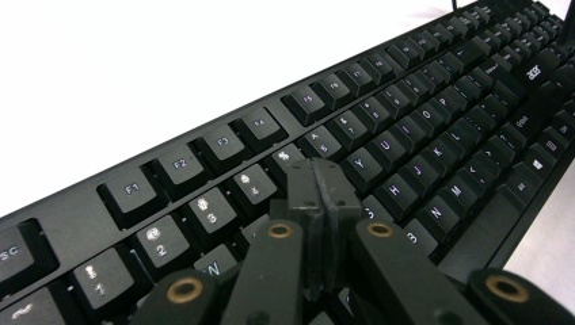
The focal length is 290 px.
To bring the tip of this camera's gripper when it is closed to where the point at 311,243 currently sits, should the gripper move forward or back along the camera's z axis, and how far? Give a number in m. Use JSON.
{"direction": "back", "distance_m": 0.034}

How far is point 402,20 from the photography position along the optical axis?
240 mm

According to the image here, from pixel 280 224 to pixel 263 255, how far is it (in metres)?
0.01

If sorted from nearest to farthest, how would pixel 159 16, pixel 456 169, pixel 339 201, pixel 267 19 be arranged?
pixel 339 201 → pixel 456 169 → pixel 159 16 → pixel 267 19

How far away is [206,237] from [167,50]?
0.12 metres

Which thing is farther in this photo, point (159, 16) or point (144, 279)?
point (159, 16)

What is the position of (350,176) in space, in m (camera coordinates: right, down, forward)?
(0.028, 0.006, 0.130)

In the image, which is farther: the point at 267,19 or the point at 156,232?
the point at 267,19

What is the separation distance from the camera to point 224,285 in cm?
6.1

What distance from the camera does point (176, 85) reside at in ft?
0.51

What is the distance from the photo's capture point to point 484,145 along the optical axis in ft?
0.52

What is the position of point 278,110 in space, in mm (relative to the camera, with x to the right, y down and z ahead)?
(-3, -24, 137)

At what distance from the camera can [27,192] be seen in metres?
0.11

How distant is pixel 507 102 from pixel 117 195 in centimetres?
21.9

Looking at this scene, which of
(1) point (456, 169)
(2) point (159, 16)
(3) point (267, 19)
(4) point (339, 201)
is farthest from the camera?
(3) point (267, 19)

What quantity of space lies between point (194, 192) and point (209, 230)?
0.054 feet

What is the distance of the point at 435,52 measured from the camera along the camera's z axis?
0.635 ft

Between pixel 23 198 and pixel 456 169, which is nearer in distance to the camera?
pixel 23 198

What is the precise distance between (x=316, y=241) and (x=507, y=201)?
12.0 centimetres

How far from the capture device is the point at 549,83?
209 mm

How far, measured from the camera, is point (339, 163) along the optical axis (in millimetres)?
131

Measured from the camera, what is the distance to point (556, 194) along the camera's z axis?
0.595 feet

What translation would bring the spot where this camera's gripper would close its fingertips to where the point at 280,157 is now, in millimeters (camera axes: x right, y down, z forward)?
(-13, -8, 9)

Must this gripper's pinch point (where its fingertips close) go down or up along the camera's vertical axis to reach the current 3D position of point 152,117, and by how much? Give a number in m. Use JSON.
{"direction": "up", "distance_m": 0.029}

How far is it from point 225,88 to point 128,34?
0.07 meters

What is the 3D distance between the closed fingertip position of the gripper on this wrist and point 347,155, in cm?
3.2

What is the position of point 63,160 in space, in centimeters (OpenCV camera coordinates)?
(-9.4, -0.1, 12.2)
